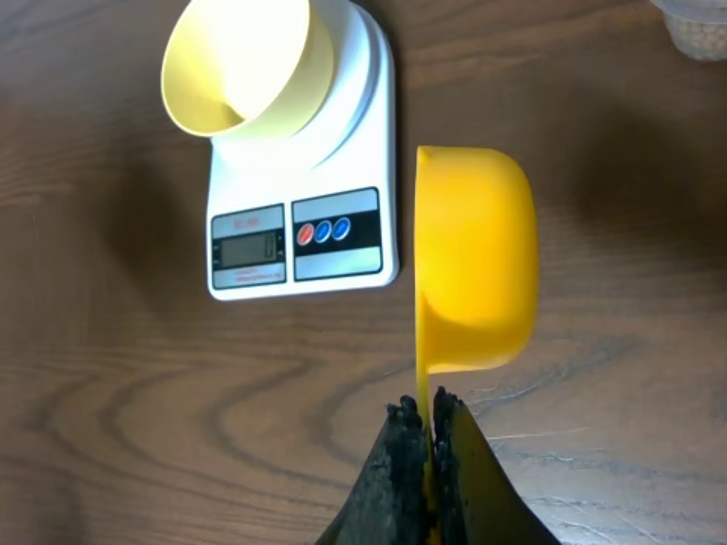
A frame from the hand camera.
<question>Which one is more distant from the lens: the pale yellow bowl at <249, 58> or the yellow scoop at <474, 235>?</question>
<answer>The pale yellow bowl</answer>
<question>How far back from the lens is the white scale? (in cm) No need to be exact.</question>
<answer>About 33 cm</answer>
<question>Tell me how far it is between the white scale at <303, 188> and the pale yellow bowl at <249, 58>. (in cm) No need to be exact.</question>
<answer>About 10 cm</answer>
<question>What is the maximum extent of the yellow scoop at <474, 235>? (in cm) No need to be exact.</question>
<answer>About 5 cm</answer>
